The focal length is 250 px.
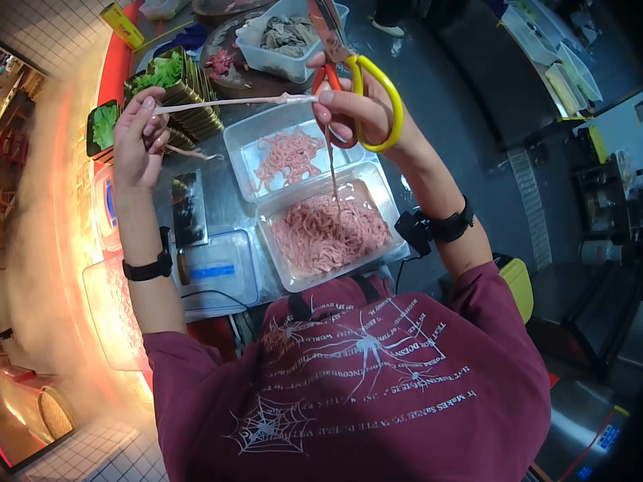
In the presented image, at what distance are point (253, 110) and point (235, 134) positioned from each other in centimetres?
10.0

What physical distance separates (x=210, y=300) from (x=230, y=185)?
33.2 centimetres

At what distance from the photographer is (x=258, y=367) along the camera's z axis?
33.8 cm

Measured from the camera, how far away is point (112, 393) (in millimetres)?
783

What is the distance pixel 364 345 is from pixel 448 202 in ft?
0.676

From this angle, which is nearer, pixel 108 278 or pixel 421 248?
pixel 421 248

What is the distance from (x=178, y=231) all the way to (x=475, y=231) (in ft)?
2.329

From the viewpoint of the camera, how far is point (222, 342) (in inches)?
39.18

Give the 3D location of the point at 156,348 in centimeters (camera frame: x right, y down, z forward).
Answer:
(-22.5, 15.4, 26.3)

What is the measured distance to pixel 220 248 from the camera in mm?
649

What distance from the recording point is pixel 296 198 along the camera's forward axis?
0.631m

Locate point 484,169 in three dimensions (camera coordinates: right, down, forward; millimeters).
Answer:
(1107, -465, 1344)

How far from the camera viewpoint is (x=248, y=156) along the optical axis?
655mm

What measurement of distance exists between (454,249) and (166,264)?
400 millimetres

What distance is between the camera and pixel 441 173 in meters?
0.244

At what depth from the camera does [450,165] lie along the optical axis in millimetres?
1485

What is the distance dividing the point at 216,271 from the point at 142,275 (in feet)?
1.245

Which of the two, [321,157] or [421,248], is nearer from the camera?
[421,248]

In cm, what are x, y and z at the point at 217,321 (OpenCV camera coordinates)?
(-45.3, 36.3, 98.7)

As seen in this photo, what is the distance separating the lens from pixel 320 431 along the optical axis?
0.178m
